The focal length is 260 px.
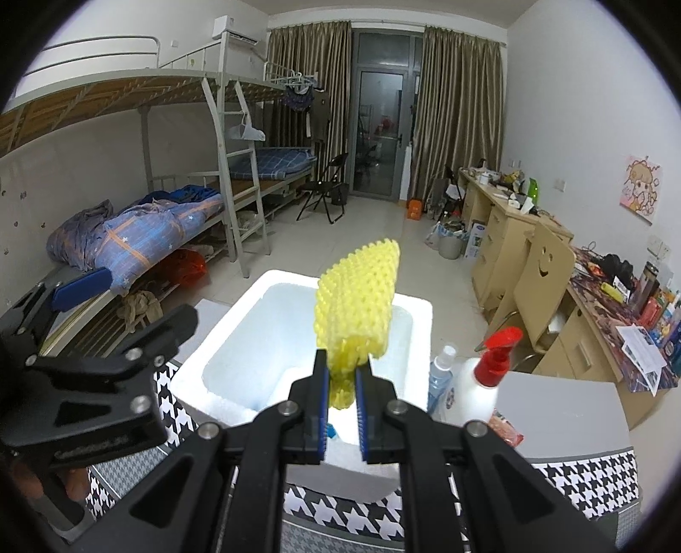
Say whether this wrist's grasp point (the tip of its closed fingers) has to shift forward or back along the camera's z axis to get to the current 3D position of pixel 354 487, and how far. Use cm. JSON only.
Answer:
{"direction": "forward", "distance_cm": 2.2}

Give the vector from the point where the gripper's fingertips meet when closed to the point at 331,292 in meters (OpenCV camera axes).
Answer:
(-0.007, -0.035, 0.033)

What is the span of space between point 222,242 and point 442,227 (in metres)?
1.990

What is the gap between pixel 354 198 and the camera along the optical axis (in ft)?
12.053

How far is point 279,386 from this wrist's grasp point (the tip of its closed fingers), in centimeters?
21.6

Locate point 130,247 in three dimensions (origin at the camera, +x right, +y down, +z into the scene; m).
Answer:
(-0.952, -0.191, 0.888)

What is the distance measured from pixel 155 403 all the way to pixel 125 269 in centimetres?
120.0

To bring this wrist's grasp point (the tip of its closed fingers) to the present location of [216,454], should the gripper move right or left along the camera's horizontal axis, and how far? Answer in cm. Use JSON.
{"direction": "left", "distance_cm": 3.6}

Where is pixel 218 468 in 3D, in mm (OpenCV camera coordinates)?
(-35, 51, 56)

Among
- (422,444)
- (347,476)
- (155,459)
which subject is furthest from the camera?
(155,459)

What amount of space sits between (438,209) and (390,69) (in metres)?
2.111

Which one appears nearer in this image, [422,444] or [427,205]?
[422,444]

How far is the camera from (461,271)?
2.130 meters

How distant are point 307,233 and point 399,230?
995 millimetres

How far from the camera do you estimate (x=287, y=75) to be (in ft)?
8.495

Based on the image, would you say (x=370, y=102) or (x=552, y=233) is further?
(x=370, y=102)

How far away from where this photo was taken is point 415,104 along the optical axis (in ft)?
9.088

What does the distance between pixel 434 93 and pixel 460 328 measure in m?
2.951

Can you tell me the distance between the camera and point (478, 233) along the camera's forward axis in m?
2.136

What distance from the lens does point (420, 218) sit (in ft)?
10.236

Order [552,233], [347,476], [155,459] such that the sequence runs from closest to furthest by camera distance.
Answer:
[347,476] → [155,459] → [552,233]

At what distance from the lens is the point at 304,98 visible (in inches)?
84.55

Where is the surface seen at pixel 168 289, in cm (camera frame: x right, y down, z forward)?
(-117.2, -0.3, 149.4)

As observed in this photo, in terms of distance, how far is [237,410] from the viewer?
0.477 feet

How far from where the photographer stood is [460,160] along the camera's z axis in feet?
9.504

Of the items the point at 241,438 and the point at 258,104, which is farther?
the point at 258,104

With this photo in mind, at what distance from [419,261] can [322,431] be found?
2.275 meters
